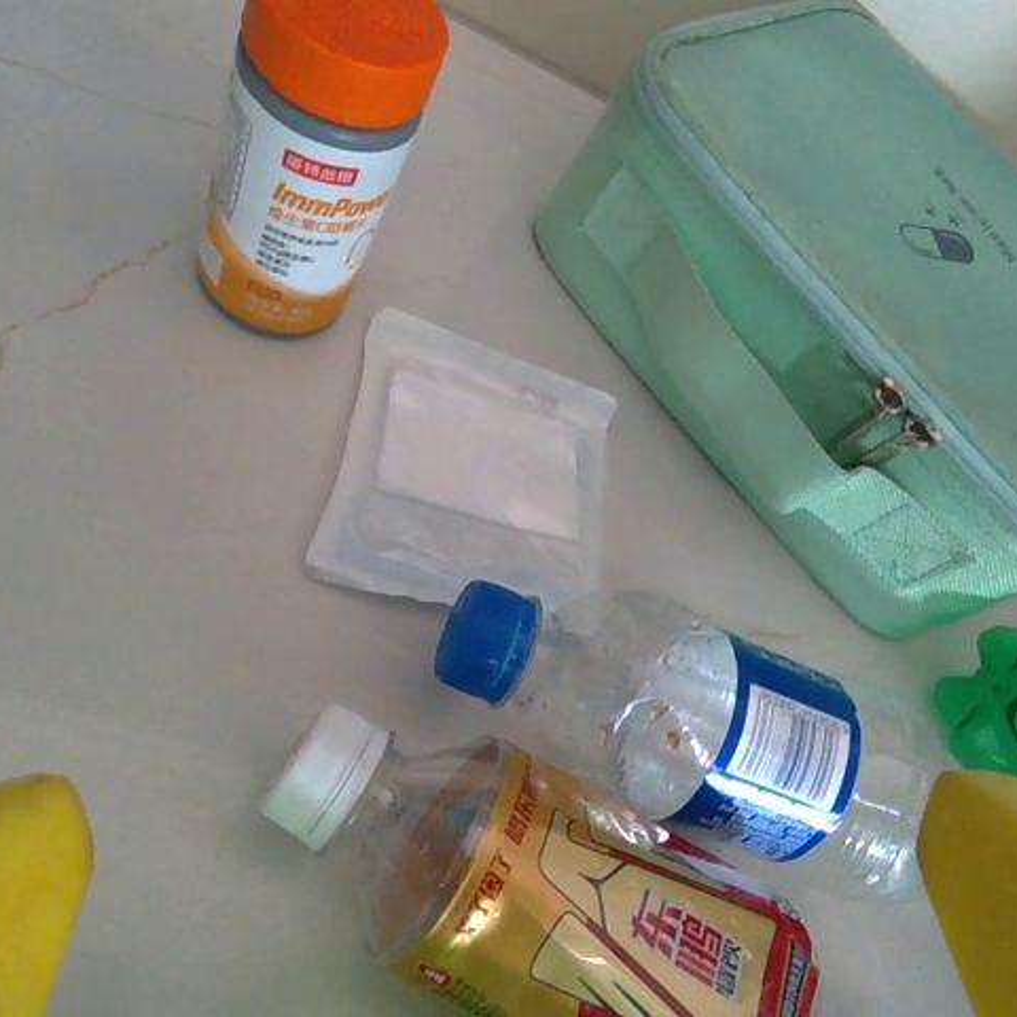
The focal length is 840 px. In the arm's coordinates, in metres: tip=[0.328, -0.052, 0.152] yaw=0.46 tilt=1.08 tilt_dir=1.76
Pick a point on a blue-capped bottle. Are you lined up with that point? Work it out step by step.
Blue-capped bottle: at (700, 732)
Going straight down, the gripper lands at: (257, 934)
Gap right in the picture ≈ 0.095 m
Gap up in the picture ≈ 0.045 m
Picture right, in the arm's axes = (cos(yaw), sin(yaw)) = (cos(0.46), sin(0.46)) = (0.896, 0.444)
Picture up, in the arm's axes = (-sin(yaw), cos(yaw)) = (-0.444, 0.896)
Move = gap right * picture right + gap up * picture up = 0.095 * (0.896, 0.444) + 0.045 * (-0.444, 0.896) = (0.065, 0.083) m
Goal = tip + move = (0.328, -0.052) + (0.065, 0.083) = (0.393, 0.031) m
Length of the move = sqrt(0.065^2 + 0.083^2) = 0.105 m
Lined up (within 0.02 m)? 0.105 >= 0.02, so no
